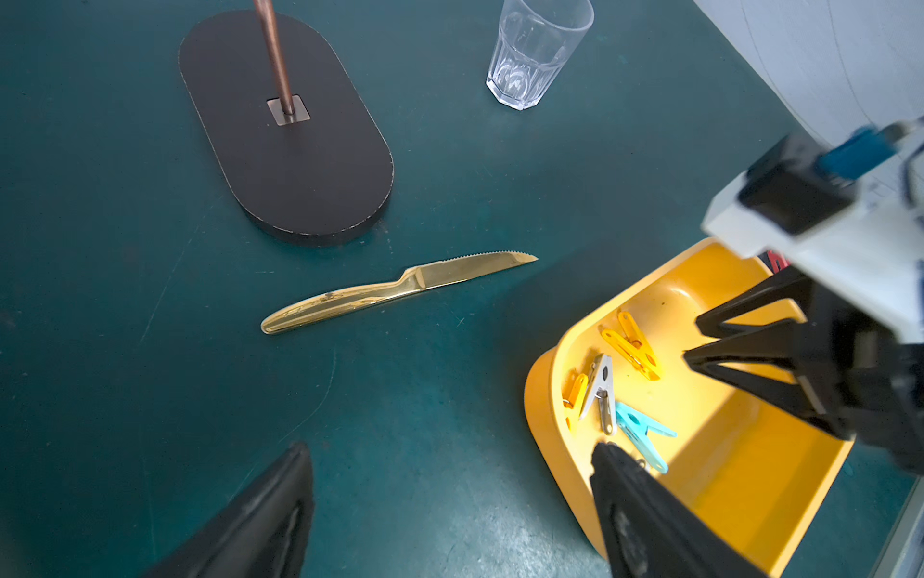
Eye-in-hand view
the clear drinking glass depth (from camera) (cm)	28.8
